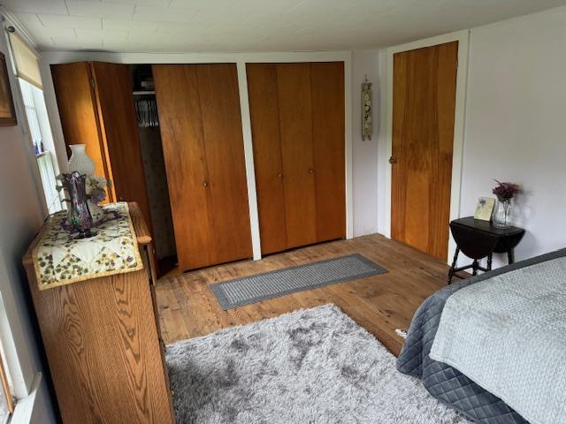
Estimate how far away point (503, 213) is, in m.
2.936
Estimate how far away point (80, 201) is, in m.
1.604
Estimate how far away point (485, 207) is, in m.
3.093
